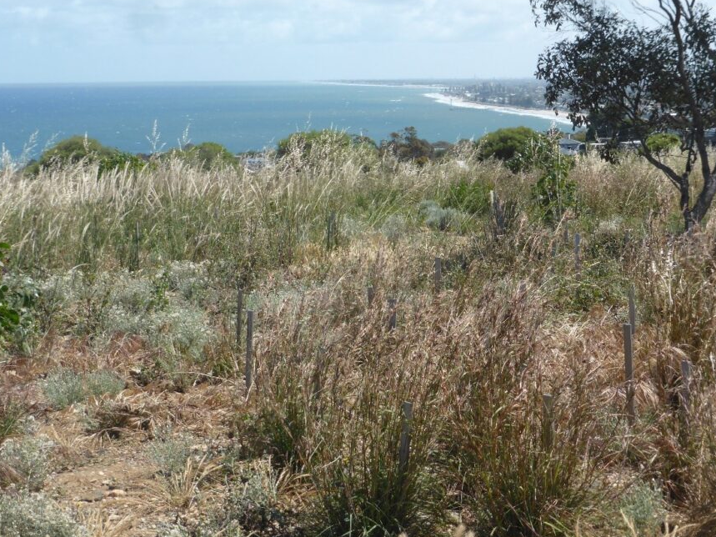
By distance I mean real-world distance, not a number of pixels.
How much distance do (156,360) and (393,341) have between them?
229cm

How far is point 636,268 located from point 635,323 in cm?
90

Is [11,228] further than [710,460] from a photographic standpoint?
Yes

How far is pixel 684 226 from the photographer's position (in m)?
8.04

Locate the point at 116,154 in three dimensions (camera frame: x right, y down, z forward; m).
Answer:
(-3.47, -1.64, 11.75)

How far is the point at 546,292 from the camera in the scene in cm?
554

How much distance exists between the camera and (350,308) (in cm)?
420

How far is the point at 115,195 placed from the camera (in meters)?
8.37

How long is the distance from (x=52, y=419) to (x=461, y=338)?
7.82 feet

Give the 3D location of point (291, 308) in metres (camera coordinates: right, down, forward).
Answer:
(-0.34, 0.20, 4.11)

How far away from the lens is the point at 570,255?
6.83 meters

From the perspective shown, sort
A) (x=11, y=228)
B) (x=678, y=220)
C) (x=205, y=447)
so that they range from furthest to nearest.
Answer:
1. (x=678, y=220)
2. (x=11, y=228)
3. (x=205, y=447)

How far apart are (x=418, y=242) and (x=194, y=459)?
458cm

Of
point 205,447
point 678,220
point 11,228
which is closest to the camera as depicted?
point 205,447

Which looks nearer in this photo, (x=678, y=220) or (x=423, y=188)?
(x=678, y=220)

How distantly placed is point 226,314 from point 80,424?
5.27 feet

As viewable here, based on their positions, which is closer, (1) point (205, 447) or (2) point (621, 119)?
(1) point (205, 447)

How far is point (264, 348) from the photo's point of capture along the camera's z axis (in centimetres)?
382

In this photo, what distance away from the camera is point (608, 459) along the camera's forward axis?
11.7 ft

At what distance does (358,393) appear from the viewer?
331 cm

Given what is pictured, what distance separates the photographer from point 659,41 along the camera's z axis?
7.92m

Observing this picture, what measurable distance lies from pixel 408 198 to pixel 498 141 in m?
9.86

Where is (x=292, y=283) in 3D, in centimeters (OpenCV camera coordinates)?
(-51, 12, 635)
